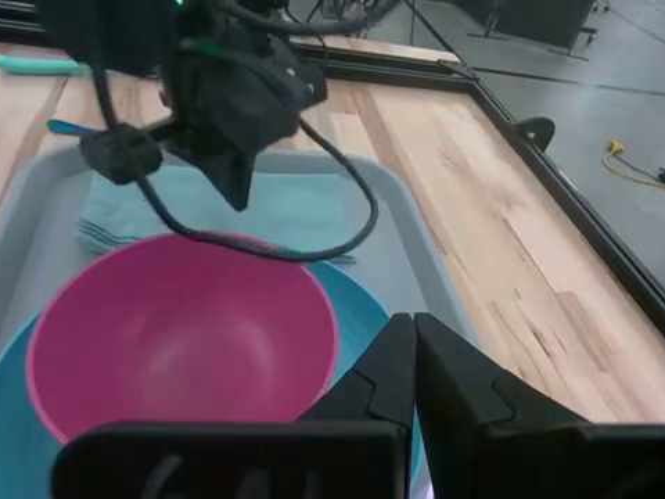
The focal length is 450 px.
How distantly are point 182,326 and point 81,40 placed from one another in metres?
0.17

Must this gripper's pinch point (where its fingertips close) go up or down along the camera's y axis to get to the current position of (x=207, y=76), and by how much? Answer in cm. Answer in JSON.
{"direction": "up", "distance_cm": 12.8}

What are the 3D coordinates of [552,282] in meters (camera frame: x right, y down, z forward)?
(0.230, 0.034, 0.454)

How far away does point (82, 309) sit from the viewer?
0.26 m

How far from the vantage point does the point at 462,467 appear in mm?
66

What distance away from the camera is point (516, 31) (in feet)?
12.54

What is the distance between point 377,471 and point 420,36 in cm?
396.9

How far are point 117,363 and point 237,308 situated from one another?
0.08 metres

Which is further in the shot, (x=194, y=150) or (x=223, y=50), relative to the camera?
(x=194, y=150)

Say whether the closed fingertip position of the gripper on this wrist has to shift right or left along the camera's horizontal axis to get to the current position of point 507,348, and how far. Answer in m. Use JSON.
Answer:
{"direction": "right", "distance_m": 0.134}

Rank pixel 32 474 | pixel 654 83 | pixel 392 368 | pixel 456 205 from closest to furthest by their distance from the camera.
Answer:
pixel 392 368 < pixel 32 474 < pixel 456 205 < pixel 654 83

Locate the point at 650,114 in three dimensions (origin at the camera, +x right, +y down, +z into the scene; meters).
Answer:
(2.545, -1.084, 3.391)

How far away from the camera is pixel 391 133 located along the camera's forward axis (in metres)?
0.61

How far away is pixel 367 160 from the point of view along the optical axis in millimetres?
509

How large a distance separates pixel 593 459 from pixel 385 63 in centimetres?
77.7

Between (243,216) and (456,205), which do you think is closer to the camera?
(243,216)

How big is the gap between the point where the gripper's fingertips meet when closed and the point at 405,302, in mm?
291

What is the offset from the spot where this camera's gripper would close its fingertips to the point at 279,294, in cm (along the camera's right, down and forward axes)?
(-5.5, 1.1, 19.9)

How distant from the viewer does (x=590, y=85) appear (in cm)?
353.4

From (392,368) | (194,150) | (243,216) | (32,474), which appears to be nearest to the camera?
(392,368)

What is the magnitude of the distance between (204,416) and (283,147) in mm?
336

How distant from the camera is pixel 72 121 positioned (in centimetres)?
49.7

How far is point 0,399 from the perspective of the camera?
0.840ft

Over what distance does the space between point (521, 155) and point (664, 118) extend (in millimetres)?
3733

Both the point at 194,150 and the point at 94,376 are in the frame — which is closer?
the point at 94,376

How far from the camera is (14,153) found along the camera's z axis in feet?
1.46

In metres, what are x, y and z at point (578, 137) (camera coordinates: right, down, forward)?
(1.642, -0.746, 2.875)
